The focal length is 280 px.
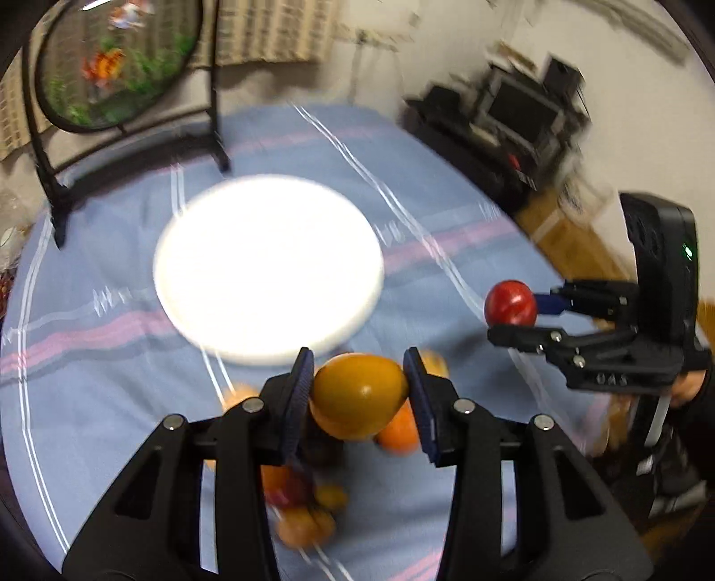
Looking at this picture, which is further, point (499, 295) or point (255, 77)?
point (255, 77)

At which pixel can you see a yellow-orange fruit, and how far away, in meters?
(357, 393), 0.098 meters

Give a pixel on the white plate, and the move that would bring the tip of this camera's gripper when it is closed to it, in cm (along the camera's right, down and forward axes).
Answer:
(267, 267), offset (-10.0, -5.2, 16.7)

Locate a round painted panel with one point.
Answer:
(116,67)

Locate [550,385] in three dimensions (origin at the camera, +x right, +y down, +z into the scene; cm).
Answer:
(25.3, 13.3, 27.5)

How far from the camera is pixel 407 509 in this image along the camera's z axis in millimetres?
176

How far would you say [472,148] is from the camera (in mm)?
972

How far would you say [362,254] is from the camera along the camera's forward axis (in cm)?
32.2

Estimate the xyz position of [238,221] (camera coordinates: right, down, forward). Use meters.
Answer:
(-0.154, -0.080, 0.327)

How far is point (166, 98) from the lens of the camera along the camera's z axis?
661 mm

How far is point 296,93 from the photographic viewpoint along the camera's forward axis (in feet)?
3.107

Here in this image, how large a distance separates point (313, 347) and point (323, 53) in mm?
1027

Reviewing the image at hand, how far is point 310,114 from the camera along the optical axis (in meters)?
0.558

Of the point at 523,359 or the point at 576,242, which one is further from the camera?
the point at 576,242

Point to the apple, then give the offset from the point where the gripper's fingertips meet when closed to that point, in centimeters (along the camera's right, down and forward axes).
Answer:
(511, 303), offset (10.4, -2.1, 3.4)

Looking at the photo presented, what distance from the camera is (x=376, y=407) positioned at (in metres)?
0.097

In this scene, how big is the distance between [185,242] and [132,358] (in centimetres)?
14.8

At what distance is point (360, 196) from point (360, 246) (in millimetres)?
120

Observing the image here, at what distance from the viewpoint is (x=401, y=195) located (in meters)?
0.426

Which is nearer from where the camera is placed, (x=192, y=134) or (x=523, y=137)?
(x=192, y=134)

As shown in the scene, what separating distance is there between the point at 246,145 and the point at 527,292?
0.516m
